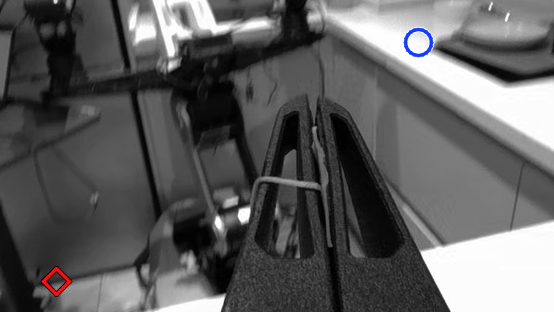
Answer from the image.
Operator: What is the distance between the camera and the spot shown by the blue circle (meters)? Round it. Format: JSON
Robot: {"value_m": 1.2}
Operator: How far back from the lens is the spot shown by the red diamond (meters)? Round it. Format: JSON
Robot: {"value_m": 1.9}
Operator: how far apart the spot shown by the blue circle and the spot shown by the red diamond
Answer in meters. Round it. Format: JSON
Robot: {"value_m": 1.6}
